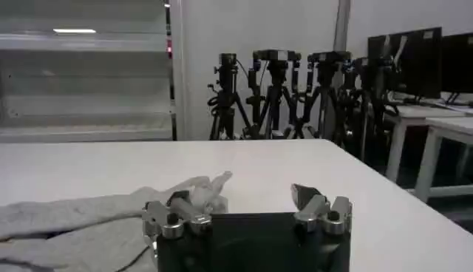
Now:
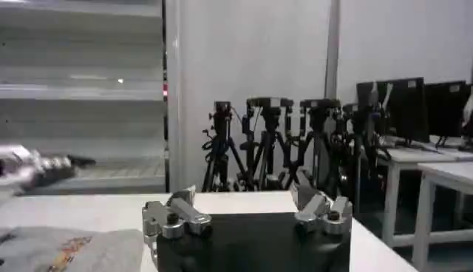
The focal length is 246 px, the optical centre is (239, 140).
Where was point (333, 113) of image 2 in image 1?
[342, 66]
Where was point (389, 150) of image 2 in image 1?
[397, 106]
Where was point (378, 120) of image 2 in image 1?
[389, 73]
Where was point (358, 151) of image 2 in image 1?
[365, 107]
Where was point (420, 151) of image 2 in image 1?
[429, 107]
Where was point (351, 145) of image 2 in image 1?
[359, 100]
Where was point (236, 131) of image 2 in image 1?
[241, 85]
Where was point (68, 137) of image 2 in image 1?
[72, 93]
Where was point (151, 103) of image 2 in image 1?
[153, 57]
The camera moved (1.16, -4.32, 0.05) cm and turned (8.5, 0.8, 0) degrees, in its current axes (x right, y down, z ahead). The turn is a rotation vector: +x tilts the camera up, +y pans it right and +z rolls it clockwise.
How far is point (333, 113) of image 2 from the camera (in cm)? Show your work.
In image 1: (342, 66)
Lens distortion: small
Without the rotation = (342, 66) rotated by (-8.5, -0.8, 0) degrees = (335, 105)
Disparity in y = 105 − 113 = -8 px, too small to triangulate
Estimated depth ≈ 121.6 cm
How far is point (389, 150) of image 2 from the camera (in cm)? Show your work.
In image 1: (397, 106)
Lens distortion: small
Without the rotation = (397, 106) rotated by (-8.5, -0.8, 0) degrees = (391, 143)
Disparity in y = 143 − 150 = -7 px, too small to triangulate
Estimated depth ≈ 146.5 cm
